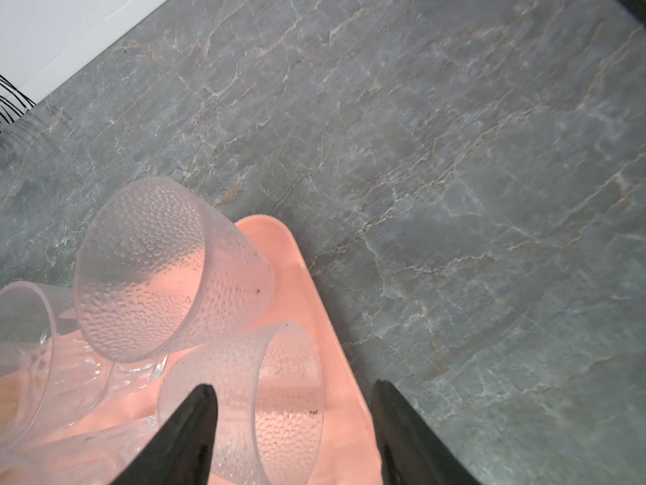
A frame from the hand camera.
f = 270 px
What depth would a depth sensor at the camera report for the point at (239, 136)? Report lengths in cm.

23.9

What depth would a depth sensor at the camera report for the point at (227, 169)? Report lengths in cm.

23.5

What depth would a depth sensor at the camera report for the point at (78, 127)? Report lengths in cm.

30.3

